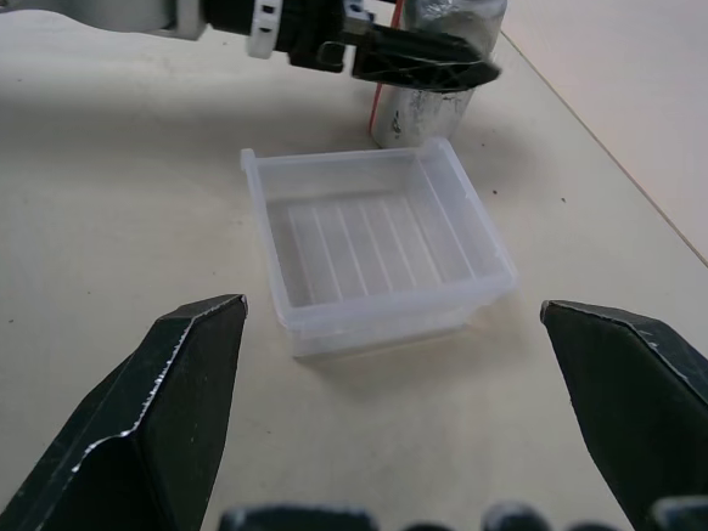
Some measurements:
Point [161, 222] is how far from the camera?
about 231mm

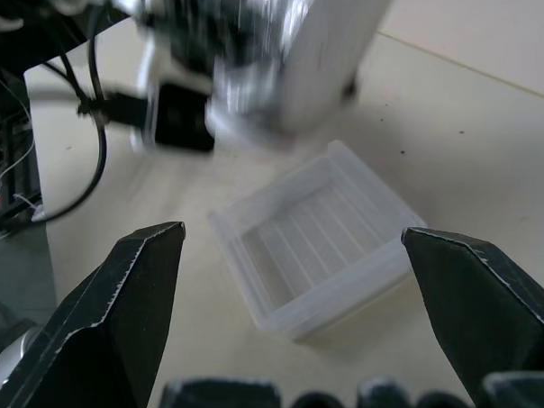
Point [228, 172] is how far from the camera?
about 316mm

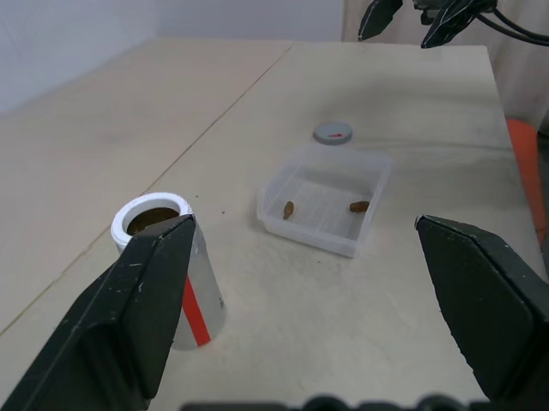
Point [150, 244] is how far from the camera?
about 75mm

